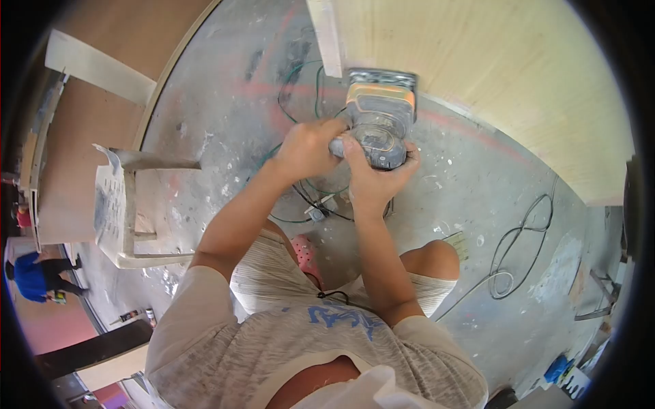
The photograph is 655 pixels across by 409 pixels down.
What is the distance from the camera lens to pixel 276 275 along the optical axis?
1.401ft

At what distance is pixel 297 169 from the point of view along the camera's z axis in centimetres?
28.2

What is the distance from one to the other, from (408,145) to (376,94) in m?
0.081

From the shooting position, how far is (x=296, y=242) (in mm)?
698

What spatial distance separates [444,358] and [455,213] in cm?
61.7

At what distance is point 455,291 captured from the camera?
2.100ft

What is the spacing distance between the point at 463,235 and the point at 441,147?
33.6 centimetres

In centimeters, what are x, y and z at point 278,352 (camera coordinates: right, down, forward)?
(-4.5, 15.3, 17.9)

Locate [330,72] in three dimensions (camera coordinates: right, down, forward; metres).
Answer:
(0.015, -0.201, 0.267)

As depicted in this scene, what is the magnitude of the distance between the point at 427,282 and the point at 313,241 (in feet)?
1.470

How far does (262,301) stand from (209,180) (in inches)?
23.78

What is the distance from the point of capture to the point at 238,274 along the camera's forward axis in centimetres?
39.7

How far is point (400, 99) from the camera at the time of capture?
236mm

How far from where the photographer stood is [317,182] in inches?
28.80

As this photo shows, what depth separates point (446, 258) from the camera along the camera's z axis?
357mm

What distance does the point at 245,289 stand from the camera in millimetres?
408

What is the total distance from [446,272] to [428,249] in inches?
2.77

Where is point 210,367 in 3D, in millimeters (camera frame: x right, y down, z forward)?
(-105, 154, 135)
